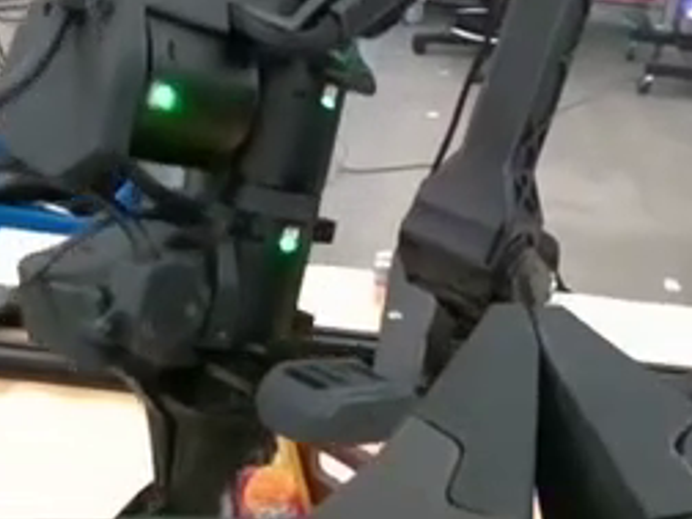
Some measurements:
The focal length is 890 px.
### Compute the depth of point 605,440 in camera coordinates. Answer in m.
Roughly 0.071 metres.

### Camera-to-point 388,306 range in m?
It's 0.666 metres away.

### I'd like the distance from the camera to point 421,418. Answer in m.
It's roughly 0.076 metres from the lens.

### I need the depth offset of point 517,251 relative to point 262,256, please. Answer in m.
by 0.186 metres

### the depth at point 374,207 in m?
Estimated at 2.673 metres.

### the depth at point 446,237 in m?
Point 446,237 sits about 0.543 metres away.

